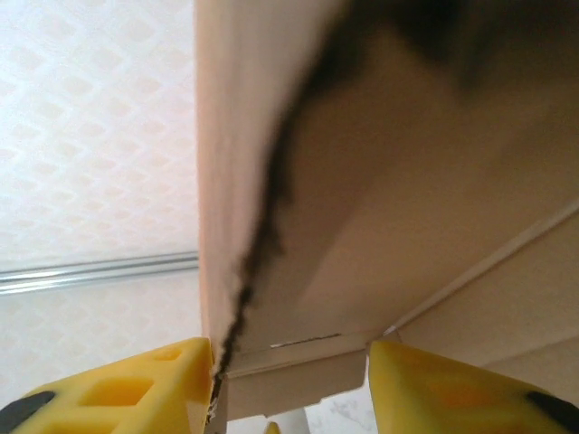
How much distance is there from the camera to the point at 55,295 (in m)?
0.679

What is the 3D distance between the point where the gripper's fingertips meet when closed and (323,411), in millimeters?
480

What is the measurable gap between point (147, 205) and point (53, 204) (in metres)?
0.133

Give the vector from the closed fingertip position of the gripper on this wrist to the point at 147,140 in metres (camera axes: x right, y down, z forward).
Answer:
(-0.188, -0.141, 0.377)

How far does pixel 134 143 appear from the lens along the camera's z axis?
46.8 cm

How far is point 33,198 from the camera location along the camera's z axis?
19.99 inches

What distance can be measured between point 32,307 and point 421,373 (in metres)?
0.785

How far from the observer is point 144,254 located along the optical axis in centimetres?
72.5

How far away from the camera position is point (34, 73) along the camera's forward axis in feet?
1.177

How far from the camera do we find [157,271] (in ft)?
2.412

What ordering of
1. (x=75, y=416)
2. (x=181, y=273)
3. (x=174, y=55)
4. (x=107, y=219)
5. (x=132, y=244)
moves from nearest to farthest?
1. (x=75, y=416)
2. (x=174, y=55)
3. (x=107, y=219)
4. (x=132, y=244)
5. (x=181, y=273)

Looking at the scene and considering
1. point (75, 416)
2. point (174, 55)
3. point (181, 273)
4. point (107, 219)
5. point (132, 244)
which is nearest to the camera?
point (75, 416)

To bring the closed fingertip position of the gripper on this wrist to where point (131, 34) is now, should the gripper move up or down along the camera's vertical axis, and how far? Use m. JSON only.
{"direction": "up", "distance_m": 0.220}

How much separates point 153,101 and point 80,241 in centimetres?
34.7

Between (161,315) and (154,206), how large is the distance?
23.6 cm

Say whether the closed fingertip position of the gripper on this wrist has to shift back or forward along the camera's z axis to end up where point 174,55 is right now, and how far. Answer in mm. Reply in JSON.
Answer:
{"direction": "forward", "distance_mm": 288}

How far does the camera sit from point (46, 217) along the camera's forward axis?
55.0cm

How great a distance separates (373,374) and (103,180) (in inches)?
20.48

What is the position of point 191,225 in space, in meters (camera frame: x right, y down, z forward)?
(-0.186, 0.011, 0.675)

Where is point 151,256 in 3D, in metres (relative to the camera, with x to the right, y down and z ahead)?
(-0.285, 0.075, 0.736)

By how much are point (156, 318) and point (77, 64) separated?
1.593ft

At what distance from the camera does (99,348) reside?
642 mm

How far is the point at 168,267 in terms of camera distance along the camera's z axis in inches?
29.23

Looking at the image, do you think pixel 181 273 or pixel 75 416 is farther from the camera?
pixel 181 273

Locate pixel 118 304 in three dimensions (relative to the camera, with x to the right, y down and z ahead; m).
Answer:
(-0.334, 0.165, 0.694)

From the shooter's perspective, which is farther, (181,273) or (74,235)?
(181,273)

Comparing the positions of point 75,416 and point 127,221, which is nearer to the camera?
point 75,416
